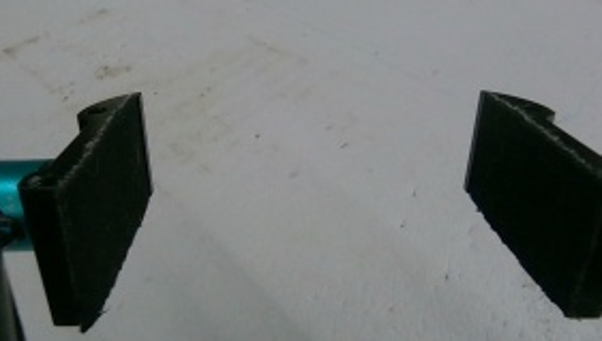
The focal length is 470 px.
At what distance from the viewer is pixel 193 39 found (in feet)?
0.974

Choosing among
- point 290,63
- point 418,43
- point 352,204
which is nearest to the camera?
point 352,204

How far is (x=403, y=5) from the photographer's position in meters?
0.339

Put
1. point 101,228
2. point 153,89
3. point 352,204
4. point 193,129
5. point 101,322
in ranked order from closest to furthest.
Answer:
point 101,228, point 101,322, point 352,204, point 193,129, point 153,89

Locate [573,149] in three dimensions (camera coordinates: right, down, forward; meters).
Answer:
(0.047, -0.004, 0.084)

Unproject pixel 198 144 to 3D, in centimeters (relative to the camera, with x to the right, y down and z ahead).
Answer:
(-5.2, -1.3, 23.2)

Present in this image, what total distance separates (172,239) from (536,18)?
292 mm

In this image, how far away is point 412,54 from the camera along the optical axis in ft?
0.964

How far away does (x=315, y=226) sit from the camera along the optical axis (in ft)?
0.662

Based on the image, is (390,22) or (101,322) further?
(390,22)

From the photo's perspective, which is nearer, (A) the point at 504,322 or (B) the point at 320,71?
(A) the point at 504,322

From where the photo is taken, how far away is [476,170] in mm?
116

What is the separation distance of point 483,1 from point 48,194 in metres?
0.350

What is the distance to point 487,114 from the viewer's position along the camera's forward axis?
108mm

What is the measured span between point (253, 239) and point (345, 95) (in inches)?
4.25

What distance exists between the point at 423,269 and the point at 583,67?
7.50 inches

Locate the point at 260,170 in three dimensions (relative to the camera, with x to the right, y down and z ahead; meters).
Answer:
(-0.020, 0.000, 0.222)

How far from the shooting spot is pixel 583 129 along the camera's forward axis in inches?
9.92

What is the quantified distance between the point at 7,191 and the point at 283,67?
0.711ft

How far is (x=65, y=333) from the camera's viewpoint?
16.5 cm

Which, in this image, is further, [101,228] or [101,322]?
[101,322]

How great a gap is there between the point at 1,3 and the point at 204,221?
26.0 centimetres

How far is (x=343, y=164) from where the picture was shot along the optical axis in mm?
227
